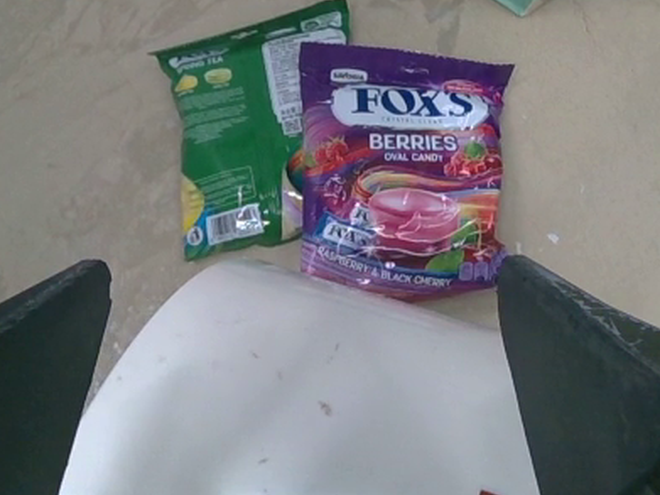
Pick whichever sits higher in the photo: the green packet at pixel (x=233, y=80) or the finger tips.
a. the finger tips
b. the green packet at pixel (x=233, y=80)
b
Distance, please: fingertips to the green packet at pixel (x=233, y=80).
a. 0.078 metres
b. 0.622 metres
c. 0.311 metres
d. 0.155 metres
c
